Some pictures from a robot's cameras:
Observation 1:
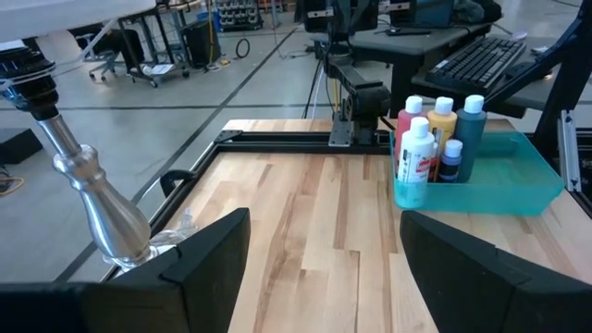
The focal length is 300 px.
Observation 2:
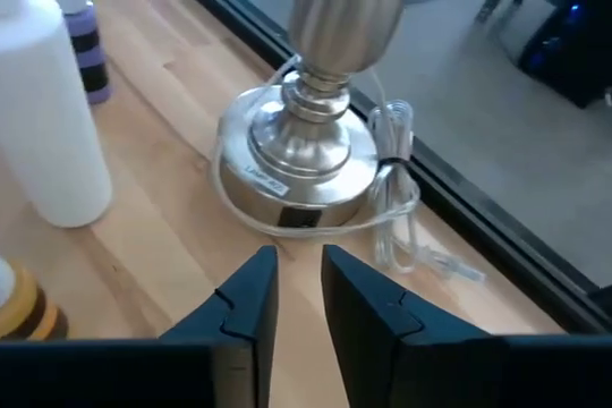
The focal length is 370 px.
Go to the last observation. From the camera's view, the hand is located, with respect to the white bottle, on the right.
